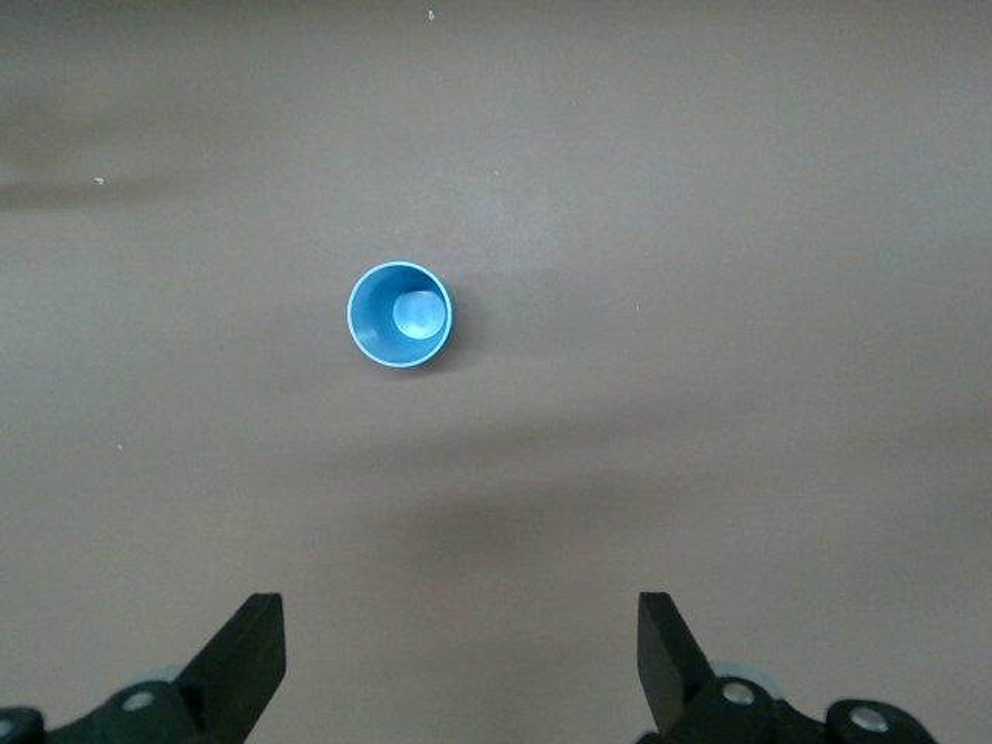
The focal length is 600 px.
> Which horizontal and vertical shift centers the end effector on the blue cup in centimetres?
Left by 8.6 centimetres, up by 9.7 centimetres
